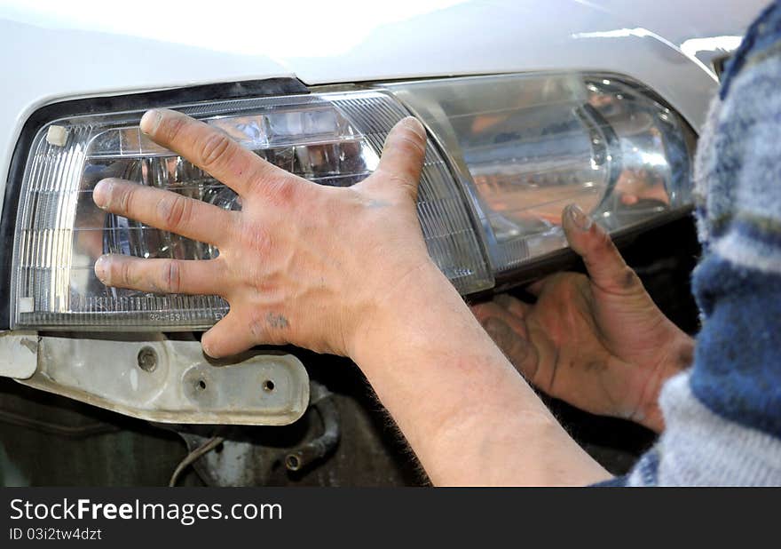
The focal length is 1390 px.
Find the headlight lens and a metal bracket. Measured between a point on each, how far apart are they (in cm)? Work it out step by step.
Headlight lens: pixel (341, 148), depth ≈ 98.3 cm
Metal bracket: pixel (170, 379), depth ≈ 104.0 cm
Offset across the image ≈ 21.2 cm
Depth offset = 104.0 - 98.3 = 5.7 cm
Distance = √(offset across the image² + depth offset²) = √(21.2² + 5.7²) = 22.0 cm
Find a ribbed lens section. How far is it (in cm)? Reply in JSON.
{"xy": [139, 159], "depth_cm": 97.2}
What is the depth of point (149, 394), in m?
1.04
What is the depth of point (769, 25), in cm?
71.5
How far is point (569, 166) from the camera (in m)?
1.09
